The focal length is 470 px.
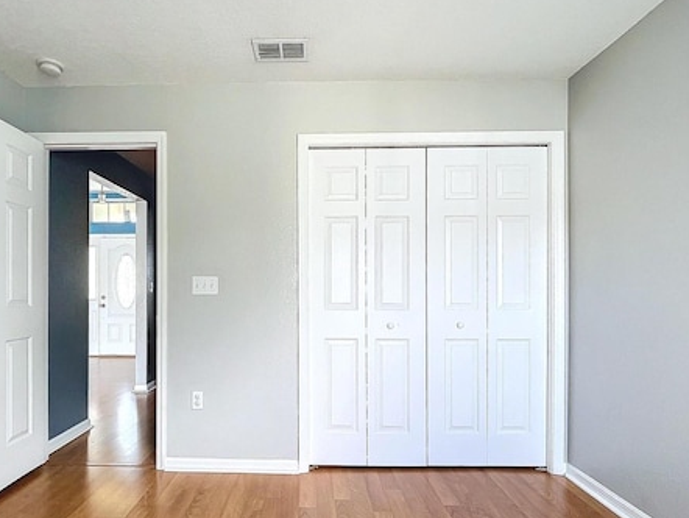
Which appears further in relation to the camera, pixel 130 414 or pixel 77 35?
pixel 130 414

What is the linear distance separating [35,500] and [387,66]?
301 centimetres

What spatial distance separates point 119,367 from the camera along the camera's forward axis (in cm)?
661

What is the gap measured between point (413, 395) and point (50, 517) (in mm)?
2041

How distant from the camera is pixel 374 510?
2326mm

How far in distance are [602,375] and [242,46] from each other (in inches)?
101

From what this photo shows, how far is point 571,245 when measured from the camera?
2.96 metres

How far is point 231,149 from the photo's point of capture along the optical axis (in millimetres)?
2854

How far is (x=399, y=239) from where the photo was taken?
2.94 meters

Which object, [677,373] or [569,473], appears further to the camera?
[569,473]

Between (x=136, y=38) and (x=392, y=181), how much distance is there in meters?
1.60

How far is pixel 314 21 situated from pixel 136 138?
1321mm

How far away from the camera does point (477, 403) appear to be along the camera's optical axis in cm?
294

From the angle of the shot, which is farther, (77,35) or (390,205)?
(390,205)

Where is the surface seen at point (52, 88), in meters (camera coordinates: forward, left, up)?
(2.83, 1.82, 1.06)

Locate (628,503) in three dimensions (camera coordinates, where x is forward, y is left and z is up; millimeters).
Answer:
(2344, -1351, -1172)

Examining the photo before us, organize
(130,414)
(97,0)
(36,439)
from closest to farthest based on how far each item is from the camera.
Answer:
(97,0), (36,439), (130,414)

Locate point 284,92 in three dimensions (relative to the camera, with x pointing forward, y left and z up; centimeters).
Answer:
(289, 37, 100)

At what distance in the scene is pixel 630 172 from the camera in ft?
8.03

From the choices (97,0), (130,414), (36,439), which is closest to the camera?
(97,0)

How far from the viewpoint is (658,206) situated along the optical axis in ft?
7.39

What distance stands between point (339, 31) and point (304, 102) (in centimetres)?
62

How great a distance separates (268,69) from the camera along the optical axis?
8.88ft
